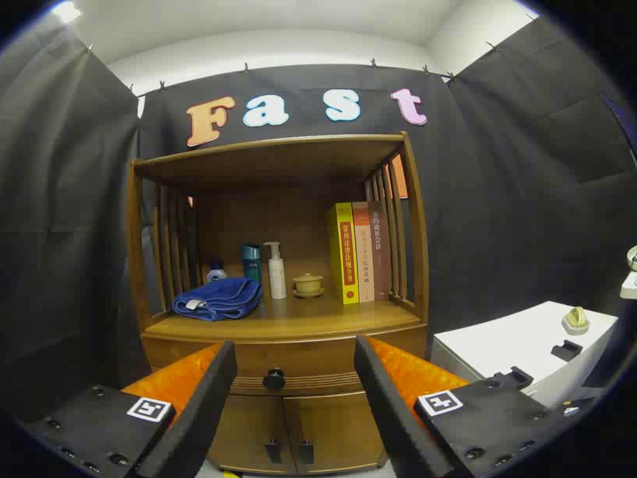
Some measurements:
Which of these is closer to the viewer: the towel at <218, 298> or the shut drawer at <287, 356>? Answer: shut drawer
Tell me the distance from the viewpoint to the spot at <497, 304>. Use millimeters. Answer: 1160
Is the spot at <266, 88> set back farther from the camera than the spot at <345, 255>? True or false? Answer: true
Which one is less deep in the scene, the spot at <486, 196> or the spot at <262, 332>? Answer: spot at <262, 332>
